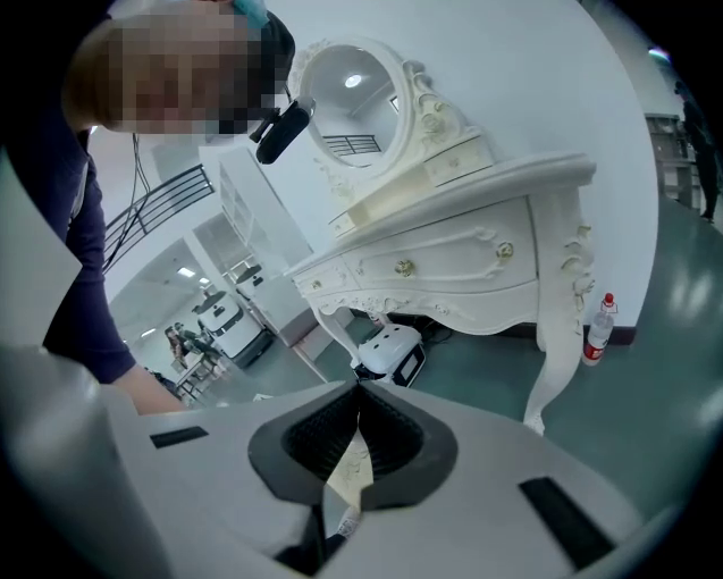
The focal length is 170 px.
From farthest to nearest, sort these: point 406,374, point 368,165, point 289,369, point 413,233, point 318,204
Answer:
1. point 289,369
2. point 318,204
3. point 406,374
4. point 368,165
5. point 413,233

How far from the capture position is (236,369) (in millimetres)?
2147

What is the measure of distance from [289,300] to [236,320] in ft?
4.402

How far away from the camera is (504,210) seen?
156 mm

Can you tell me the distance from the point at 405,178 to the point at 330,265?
0.355m

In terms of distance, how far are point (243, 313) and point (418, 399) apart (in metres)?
2.642

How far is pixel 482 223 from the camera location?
17.6cm

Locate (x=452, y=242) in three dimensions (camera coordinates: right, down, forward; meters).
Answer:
(0.124, -0.065, 0.216)

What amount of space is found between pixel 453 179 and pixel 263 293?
4.319 feet

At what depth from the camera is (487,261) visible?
19.7 cm

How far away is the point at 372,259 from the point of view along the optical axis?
374mm

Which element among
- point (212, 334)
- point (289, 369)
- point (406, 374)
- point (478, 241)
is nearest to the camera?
point (478, 241)

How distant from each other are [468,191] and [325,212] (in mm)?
968

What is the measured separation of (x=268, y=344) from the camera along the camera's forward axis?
2.218 meters

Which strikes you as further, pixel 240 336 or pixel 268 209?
pixel 240 336

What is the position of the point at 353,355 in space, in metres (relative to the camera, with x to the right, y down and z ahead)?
(-0.048, 0.402, 0.993)

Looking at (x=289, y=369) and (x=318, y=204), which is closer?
(x=318, y=204)

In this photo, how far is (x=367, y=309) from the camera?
0.519 meters

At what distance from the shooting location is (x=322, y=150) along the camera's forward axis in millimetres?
674

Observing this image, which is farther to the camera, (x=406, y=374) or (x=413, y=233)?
(x=406, y=374)

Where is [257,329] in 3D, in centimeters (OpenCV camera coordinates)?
(-149.6, 57.3, 219.8)

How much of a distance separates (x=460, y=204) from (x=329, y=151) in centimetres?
80.0

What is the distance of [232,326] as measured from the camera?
1928 mm
